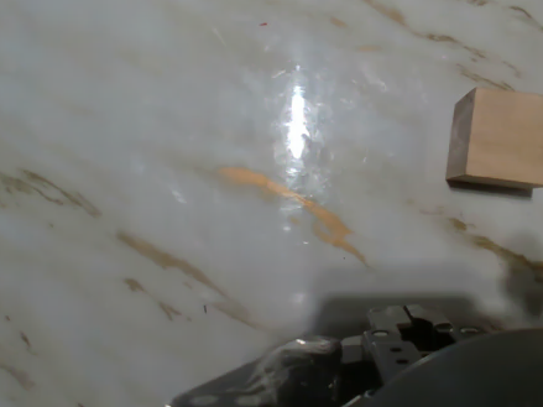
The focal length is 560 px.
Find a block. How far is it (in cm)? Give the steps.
Location: (507, 123)
Opposite edges: (501, 185), (512, 91)
Apparent span = √((512 − 501)² + (185 − 91)²) = 95 px
Actual span ≈ 5.2 cm
Distance = focal length × actual span / apparent span = 560 × 5.2 / 95 = 30.7 cm
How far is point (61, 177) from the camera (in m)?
0.36
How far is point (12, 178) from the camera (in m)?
0.36
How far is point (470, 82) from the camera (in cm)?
36.2
